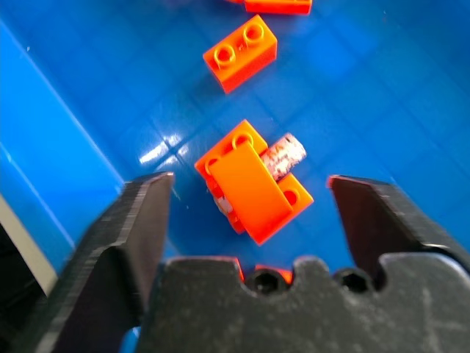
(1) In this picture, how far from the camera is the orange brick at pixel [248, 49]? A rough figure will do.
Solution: 0.13 m
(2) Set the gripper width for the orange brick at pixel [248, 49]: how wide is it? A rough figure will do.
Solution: 0.02 m
